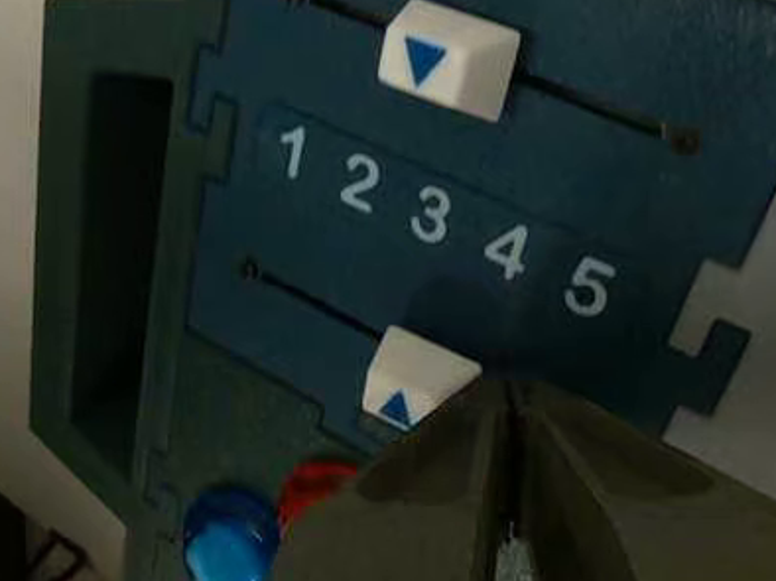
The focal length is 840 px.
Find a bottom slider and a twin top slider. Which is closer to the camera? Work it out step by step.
Bottom slider: at (420, 381), depth ≈ 14.5 cm
Twin top slider: at (446, 65), depth ≈ 12.0 cm
Depths: 12.0 < 14.5
Answer: twin top slider
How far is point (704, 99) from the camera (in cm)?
12.0
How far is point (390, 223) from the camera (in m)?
0.150
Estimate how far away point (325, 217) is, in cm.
15.6
